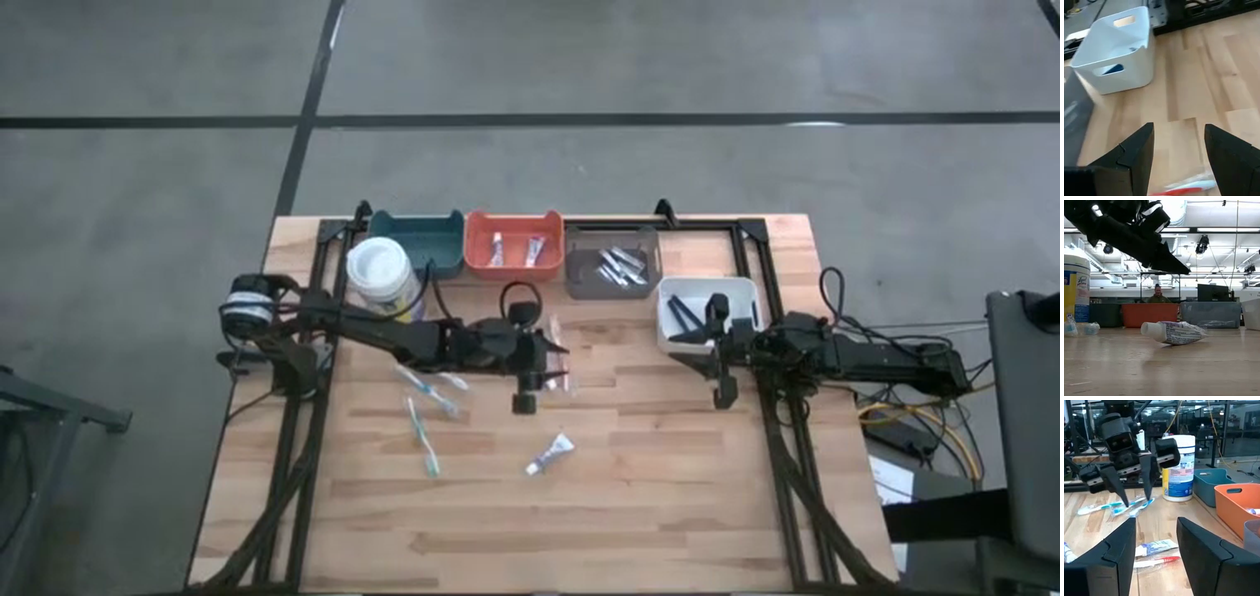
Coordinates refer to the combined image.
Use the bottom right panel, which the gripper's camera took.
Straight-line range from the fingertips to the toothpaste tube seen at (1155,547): 28.5 centimeters.
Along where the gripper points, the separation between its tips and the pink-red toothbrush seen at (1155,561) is 18.3 centimeters.
